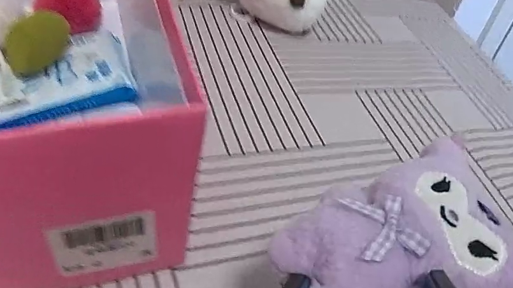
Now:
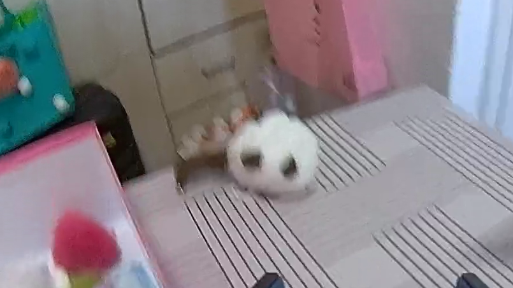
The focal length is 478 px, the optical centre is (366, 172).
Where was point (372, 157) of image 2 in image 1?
[371, 32]
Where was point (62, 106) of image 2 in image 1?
out of view
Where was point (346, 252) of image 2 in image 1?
[326, 93]
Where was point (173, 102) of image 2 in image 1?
out of view
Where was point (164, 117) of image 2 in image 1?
out of view
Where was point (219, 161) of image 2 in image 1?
out of view
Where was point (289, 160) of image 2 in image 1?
out of view
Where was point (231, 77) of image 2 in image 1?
out of view
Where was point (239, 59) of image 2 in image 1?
out of view
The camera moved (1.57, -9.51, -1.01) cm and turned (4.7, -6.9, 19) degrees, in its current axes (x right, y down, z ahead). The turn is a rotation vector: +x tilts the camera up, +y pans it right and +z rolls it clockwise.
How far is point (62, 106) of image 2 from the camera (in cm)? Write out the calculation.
Match in image 1: out of view, so can't triangulate
Depth by eye ≈ 77.4 cm
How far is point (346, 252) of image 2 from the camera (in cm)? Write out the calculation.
Match in image 1: (326, 93)
Lens distortion: small
Without the rotation = (326, 93) rotated by (-4.7, 6.9, -19) degrees = (366, 140)
Disparity in y = 140 - 252 = -112 px
Pixels from centre = 140 - 172 = -32 px
Depth = (focal length * move down - pixels from centre * move ahead) / disparity = (478 * (-9.51) - (-32) * (-1.01)) / (-112) = (-4545.78 - 32.32) / (-112) = -4578.1 / (-112) = 40.9 cm
